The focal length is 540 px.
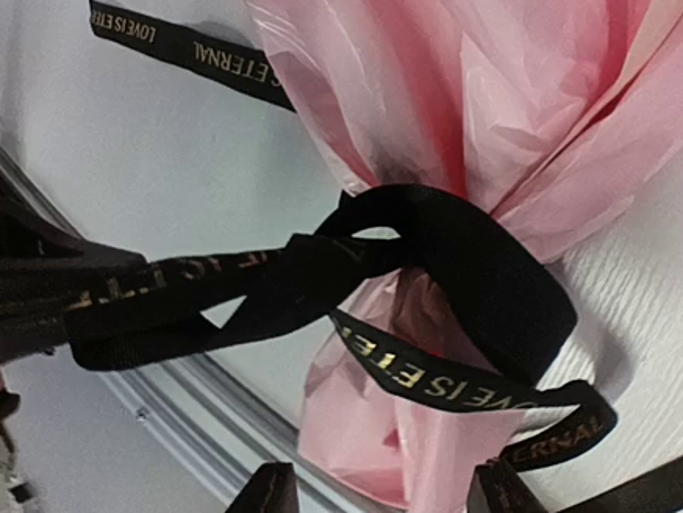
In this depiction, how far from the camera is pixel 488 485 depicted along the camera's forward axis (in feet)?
0.280

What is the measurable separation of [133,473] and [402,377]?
0.446m

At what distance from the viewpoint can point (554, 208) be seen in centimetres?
15.6

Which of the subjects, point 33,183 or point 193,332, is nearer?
point 193,332

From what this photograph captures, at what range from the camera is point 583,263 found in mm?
201

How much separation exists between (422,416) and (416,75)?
0.110 m

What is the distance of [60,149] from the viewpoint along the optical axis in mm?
421

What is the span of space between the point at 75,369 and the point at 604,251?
0.491 m

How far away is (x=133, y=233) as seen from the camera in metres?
0.377

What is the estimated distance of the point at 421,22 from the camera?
0.471 feet

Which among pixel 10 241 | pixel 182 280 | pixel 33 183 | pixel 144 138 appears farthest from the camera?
pixel 33 183

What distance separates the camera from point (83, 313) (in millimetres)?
105

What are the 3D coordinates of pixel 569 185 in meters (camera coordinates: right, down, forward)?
(0.067, -0.020, 0.148)

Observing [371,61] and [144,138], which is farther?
[144,138]

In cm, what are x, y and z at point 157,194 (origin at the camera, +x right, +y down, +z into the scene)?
(-12.5, -4.0, 34.8)

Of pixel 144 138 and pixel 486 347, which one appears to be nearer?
pixel 486 347

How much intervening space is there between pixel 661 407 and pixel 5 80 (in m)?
0.616

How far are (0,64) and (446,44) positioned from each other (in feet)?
1.763

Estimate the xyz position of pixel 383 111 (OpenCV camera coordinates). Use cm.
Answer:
(1.2, -4.2, 15.2)

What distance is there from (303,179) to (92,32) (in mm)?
229

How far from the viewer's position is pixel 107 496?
0.555 metres

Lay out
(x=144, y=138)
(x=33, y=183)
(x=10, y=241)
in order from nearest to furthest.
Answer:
(x=10, y=241) < (x=144, y=138) < (x=33, y=183)

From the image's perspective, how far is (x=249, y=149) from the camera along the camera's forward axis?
0.945 ft
